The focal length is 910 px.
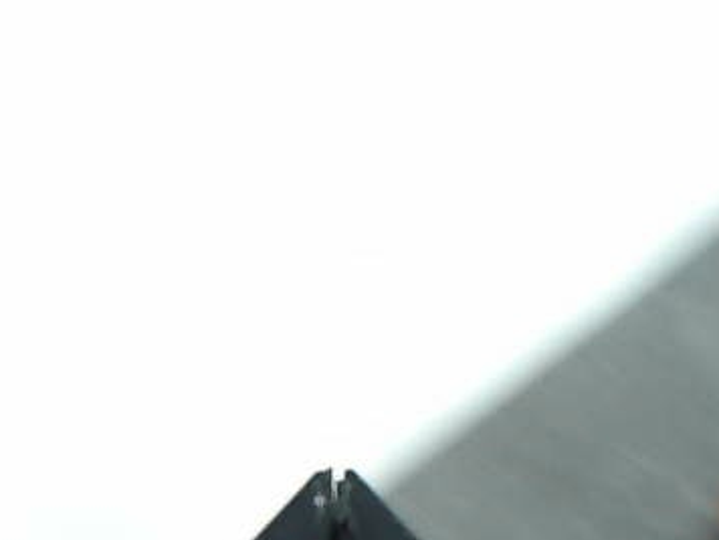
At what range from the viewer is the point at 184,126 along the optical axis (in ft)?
2.436

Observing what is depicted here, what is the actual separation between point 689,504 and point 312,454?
348 mm

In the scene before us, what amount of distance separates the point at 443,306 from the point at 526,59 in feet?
0.841

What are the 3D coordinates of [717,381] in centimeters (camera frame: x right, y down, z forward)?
(33.6, 10.5, 86.8)

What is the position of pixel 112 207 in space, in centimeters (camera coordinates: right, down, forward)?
(-19.6, -4.9, 72.4)

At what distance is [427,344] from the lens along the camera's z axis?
3.084 ft

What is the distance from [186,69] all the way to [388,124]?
0.668 ft

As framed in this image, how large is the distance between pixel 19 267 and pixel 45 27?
0.584ft

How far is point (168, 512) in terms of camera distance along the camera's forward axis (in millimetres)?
820

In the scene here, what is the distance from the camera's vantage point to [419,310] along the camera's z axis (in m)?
0.924

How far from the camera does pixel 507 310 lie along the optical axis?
98.9cm

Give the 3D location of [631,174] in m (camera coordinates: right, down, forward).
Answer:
(0.302, -0.105, 1.039)

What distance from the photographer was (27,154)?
677 mm

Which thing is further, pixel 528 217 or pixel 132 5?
pixel 528 217

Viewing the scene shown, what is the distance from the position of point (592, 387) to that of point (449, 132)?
29.4 centimetres

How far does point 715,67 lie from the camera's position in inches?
41.82

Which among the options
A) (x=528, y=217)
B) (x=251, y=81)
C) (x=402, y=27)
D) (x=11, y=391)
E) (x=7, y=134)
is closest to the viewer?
(x=7, y=134)

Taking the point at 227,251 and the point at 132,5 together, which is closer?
the point at 132,5

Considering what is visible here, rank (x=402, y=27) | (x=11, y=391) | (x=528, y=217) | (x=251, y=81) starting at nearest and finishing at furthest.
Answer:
1. (x=11, y=391)
2. (x=251, y=81)
3. (x=402, y=27)
4. (x=528, y=217)

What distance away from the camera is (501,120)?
921mm

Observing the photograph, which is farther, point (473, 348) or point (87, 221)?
point (473, 348)

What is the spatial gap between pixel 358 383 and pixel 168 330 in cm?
21.4

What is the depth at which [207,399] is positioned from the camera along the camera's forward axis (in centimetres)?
81.4
